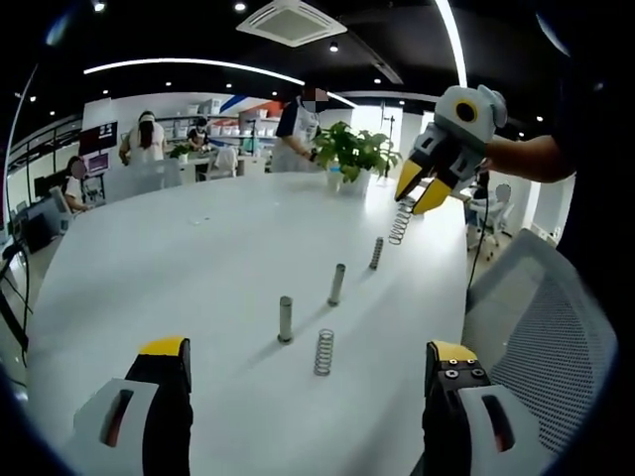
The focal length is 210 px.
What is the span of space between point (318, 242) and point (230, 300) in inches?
9.10

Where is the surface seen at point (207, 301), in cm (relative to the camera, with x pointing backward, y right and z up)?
(-24.3, -14.0, -7.3)

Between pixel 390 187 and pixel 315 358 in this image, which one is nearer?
pixel 315 358

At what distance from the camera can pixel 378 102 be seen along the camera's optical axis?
4.526m

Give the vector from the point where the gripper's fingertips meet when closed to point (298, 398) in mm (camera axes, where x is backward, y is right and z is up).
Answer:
(-33, -18, -75)

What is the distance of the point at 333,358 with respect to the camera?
0.193m

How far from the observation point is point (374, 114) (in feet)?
15.568

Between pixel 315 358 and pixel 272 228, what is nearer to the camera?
pixel 315 358

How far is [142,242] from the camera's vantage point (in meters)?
0.354

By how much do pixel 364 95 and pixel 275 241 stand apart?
5873mm

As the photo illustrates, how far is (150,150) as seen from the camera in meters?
1.363

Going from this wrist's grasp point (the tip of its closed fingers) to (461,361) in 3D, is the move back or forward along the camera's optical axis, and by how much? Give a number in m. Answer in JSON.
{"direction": "back", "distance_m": 0.045}

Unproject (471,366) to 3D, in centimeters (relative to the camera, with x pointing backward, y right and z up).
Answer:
(-6.5, 7.3, -5.6)

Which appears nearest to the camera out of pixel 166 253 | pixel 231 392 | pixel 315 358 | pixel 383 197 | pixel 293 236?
pixel 231 392

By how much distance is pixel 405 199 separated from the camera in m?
0.192

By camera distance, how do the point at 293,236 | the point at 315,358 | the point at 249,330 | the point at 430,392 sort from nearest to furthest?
the point at 430,392 < the point at 315,358 < the point at 249,330 < the point at 293,236

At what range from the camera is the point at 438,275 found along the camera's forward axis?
0.357 meters

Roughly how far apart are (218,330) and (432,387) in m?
0.214

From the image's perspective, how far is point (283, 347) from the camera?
0.656 ft

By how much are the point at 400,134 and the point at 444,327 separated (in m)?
5.378

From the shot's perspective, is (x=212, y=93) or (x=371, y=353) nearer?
(x=371, y=353)

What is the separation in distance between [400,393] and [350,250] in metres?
0.295

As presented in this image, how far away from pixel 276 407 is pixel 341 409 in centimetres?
5.6

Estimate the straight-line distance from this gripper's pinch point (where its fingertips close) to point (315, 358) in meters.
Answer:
0.094

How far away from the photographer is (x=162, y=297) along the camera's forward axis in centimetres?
23.1

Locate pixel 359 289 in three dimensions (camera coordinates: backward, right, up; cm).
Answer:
(-30.5, 6.7, -6.5)

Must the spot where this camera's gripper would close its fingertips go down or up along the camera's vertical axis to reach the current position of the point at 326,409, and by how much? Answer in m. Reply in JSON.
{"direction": "down", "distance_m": 0.082}
